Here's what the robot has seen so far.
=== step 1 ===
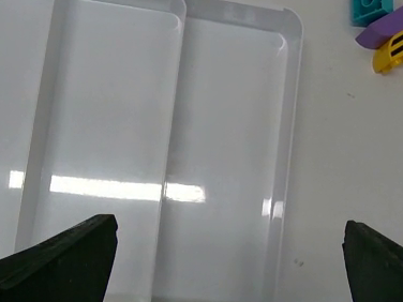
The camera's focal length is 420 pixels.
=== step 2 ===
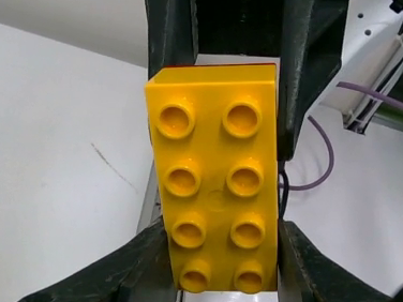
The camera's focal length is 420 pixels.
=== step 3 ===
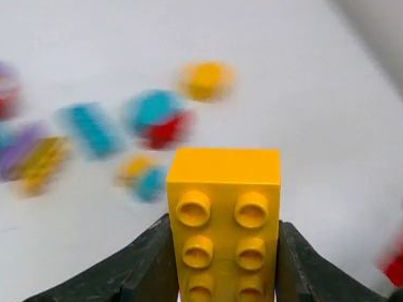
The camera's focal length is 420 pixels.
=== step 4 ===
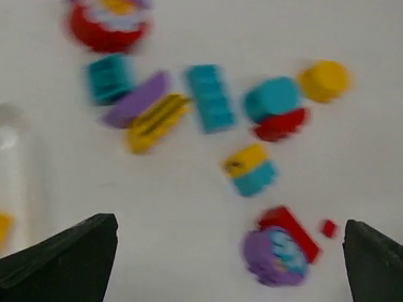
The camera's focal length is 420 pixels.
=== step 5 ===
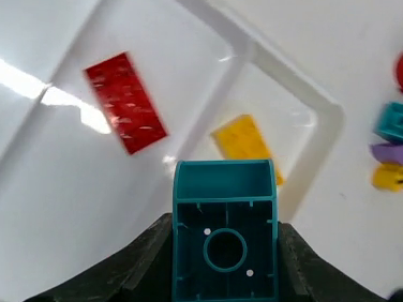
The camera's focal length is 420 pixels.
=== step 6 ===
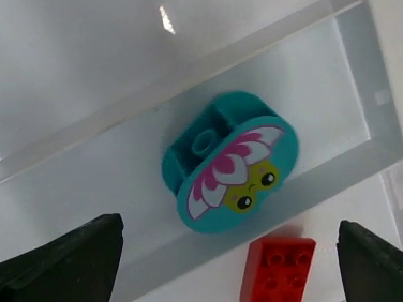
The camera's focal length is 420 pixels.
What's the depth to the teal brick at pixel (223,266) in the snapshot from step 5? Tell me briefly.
Close to 135 mm.
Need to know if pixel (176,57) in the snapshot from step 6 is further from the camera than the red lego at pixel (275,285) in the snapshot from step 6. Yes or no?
no
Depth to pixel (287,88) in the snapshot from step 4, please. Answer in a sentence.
The depth is 448 mm.
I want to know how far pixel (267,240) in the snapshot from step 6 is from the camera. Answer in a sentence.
It's roughly 220 mm from the lens.
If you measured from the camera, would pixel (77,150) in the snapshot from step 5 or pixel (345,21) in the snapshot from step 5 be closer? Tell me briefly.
Pixel (77,150) in the snapshot from step 5.
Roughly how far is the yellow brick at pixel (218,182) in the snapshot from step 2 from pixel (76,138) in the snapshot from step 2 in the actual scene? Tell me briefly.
Somewhere around 506 mm.
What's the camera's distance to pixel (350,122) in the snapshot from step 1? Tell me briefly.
Around 378 mm.
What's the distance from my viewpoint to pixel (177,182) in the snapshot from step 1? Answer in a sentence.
The depth is 358 mm.
